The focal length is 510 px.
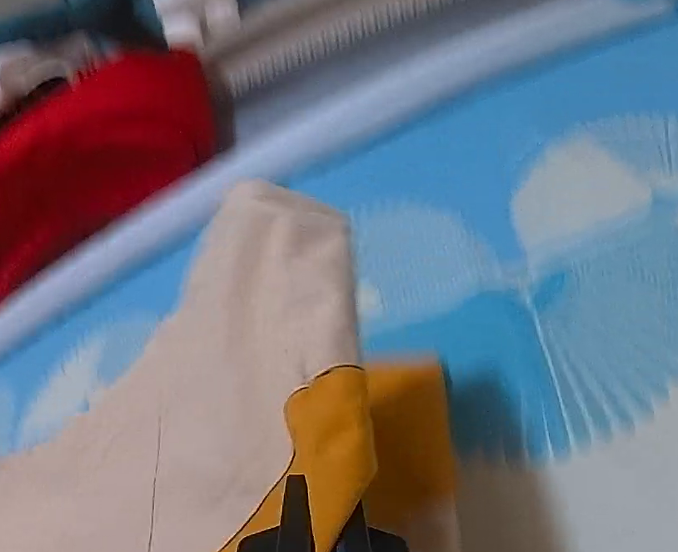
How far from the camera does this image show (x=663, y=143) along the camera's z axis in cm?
38.5

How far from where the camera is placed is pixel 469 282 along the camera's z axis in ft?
1.18

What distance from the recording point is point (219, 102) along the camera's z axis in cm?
120.4

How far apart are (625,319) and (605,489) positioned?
0.11 m

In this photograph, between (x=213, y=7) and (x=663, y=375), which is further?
(x=213, y=7)

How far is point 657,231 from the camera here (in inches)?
12.43

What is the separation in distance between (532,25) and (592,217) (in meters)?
0.48

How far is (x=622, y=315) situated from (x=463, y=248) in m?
0.14

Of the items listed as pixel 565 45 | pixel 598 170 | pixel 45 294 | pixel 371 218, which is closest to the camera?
pixel 598 170

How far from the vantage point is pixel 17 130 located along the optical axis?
0.72 metres

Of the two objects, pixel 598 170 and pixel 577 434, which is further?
pixel 598 170

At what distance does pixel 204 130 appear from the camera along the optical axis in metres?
0.82

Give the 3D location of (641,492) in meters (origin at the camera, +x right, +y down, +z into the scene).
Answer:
(0.145, 0.096, 0.197)

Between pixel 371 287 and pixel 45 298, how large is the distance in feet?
1.95

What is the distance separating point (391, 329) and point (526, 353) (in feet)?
0.33

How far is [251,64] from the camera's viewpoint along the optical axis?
46.48 inches

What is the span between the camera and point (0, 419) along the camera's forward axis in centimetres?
55.0

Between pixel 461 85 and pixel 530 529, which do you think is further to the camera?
pixel 461 85

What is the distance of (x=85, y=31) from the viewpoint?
0.84 m

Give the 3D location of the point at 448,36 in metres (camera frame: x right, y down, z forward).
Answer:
(0.202, -0.448, 0.868)

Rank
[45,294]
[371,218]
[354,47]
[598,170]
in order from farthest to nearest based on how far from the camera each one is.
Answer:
[354,47], [45,294], [371,218], [598,170]

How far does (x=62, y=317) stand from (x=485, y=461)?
2.137 ft

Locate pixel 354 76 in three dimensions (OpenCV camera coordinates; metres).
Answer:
(0.030, -0.362, 0.885)
